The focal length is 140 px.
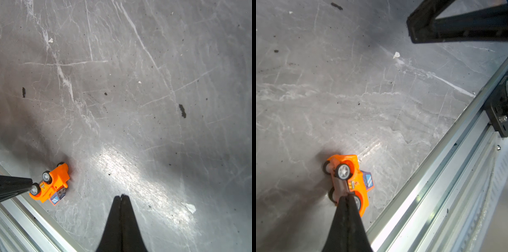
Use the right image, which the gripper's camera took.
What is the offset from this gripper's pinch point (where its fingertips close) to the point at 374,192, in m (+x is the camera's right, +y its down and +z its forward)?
(0.016, 0.014, 0.054)

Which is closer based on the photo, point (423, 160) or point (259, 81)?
point (259, 81)

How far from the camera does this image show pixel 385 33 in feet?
0.602

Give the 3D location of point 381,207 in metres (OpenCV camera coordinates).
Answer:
(-0.002, 0.077, 0.149)

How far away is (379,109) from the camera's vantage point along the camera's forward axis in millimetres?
163

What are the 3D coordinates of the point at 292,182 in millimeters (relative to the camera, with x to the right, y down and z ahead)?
(-72, 43, 100)

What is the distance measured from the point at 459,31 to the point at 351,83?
0.296 feet

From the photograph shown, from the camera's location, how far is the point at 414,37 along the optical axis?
0.355 ft

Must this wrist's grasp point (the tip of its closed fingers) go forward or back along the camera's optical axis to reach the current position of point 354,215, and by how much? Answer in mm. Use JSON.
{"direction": "back", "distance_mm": 18}

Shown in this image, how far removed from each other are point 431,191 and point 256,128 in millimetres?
202

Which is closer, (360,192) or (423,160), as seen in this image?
(360,192)

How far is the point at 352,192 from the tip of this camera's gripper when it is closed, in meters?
0.012

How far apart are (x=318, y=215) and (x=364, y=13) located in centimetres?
20.8

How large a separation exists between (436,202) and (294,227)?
0.168 m

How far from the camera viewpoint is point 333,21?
141 millimetres

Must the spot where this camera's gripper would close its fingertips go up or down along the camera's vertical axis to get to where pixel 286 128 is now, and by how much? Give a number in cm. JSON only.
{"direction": "up", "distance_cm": 4.7}

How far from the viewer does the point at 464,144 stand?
254 millimetres

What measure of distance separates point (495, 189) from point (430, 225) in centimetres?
15.5

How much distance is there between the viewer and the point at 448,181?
0.219 meters

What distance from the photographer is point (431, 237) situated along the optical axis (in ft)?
0.616

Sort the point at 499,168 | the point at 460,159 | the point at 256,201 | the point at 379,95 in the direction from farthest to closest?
the point at 499,168 > the point at 460,159 > the point at 379,95 > the point at 256,201

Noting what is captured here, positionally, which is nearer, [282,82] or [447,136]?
[282,82]

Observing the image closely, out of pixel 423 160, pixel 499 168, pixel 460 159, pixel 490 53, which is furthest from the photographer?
pixel 490 53

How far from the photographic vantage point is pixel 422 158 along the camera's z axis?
19.3 centimetres

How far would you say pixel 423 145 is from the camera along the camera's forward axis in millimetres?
198

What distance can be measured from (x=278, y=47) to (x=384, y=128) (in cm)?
12.8

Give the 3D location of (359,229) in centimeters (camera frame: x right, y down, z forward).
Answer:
(-1.1, 4.5, 6.5)
